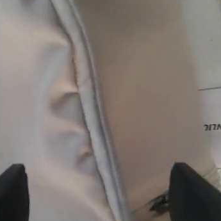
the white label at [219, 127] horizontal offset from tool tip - 109 mm right
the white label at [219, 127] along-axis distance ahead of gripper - 153 mm
